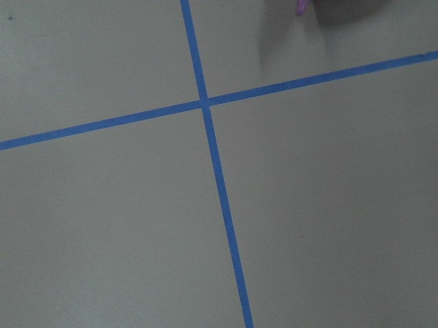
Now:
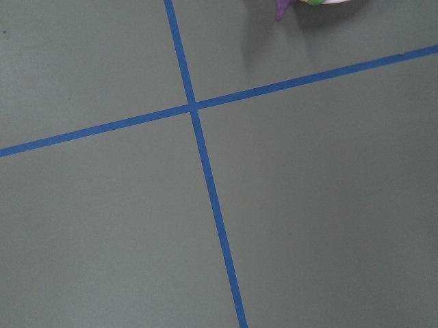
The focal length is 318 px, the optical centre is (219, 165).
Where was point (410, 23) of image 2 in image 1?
[434, 22]
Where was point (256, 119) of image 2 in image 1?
[270, 117]
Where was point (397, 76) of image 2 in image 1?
[417, 78]
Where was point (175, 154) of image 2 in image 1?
[185, 152]
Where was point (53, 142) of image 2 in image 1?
[59, 135]
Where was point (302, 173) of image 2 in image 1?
[316, 175]
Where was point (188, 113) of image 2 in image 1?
[200, 109]
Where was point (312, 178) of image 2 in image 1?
[326, 180]
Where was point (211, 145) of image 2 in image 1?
[222, 143]
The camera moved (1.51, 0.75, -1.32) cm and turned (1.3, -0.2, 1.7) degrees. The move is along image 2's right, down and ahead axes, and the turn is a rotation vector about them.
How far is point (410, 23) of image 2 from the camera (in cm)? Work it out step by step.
In image 1: (434, 22)
Lens distortion: small
Corrected for the turn = (434, 22) rotated by (-1.3, 0.2, -1.7) degrees = (429, 24)
Disparity in x = 429 − 410 = 19 px
Pixels from centre = 429 − 219 = 210 px
Depth = (focal length × move right − pixels from centre × move ahead) ÷ disparity = (318 × 1.51 − 210 × (-1.32)) ÷ 19 = (480.18 − (-277.2)) ÷ 19 = 757.38 ÷ 19 = 39.9 cm
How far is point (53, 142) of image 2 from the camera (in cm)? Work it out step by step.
In image 1: (59, 135)
Lens distortion: small
Corrected for the turn = (59, 135) rotated by (-1.3, 0.2, -1.7) degrees = (60, 147)
Disparity in x = 60 − 53 = 7 px, too small to triangulate
Depth ≈ 41.3 cm
